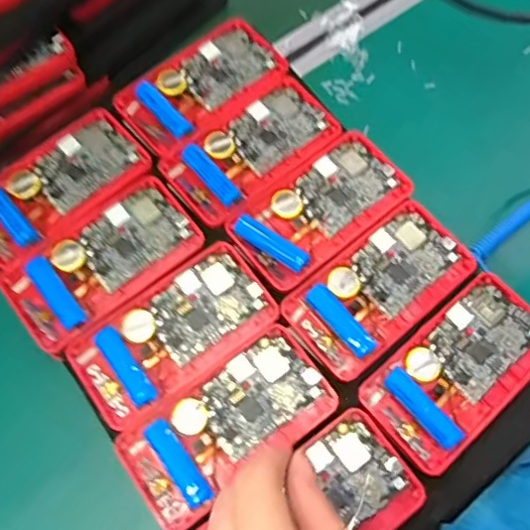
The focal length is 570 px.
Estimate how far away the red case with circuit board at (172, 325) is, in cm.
35.0
